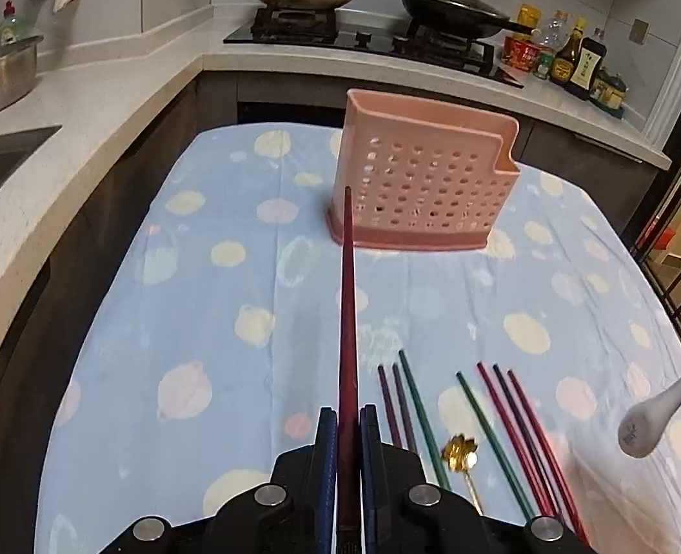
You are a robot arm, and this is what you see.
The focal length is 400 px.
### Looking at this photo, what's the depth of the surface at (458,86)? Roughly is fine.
79 centimeters

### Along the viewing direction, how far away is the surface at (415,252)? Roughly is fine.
42 centimeters

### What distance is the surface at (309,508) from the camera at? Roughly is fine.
7 centimeters

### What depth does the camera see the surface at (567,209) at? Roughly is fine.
56 centimeters

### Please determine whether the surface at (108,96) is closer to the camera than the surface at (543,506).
No

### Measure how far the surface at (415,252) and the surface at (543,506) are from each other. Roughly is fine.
28 centimeters

